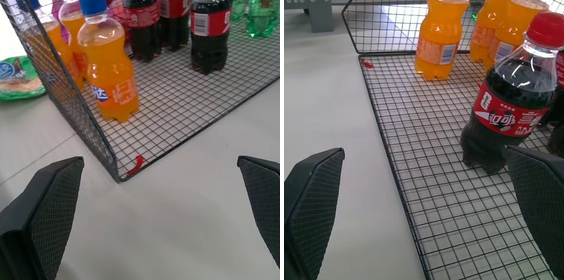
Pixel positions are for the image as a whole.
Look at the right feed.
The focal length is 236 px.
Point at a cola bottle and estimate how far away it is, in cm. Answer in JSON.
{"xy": [511, 100], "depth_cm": 19.2}
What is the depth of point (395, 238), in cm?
20.0
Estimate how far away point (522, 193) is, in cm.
8.5
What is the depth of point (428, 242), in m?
0.201
